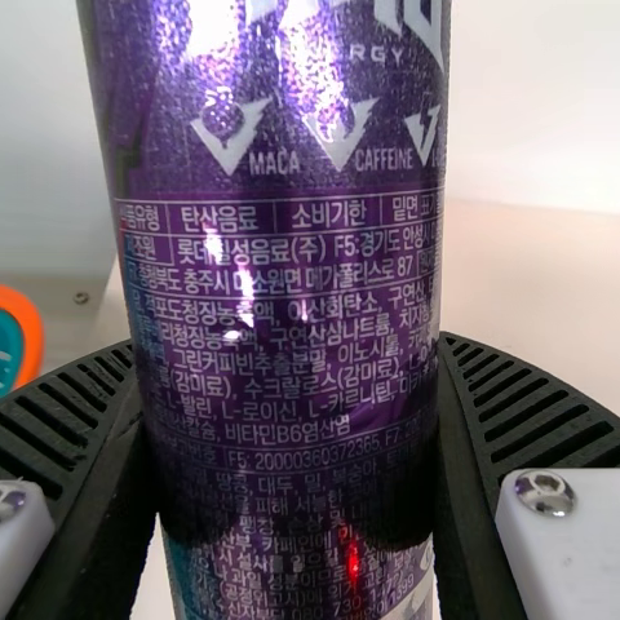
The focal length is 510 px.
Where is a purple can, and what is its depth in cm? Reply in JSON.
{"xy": [274, 129], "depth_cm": 6.5}
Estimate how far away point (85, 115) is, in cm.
33.7
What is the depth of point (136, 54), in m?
0.066
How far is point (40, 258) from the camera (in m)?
0.454
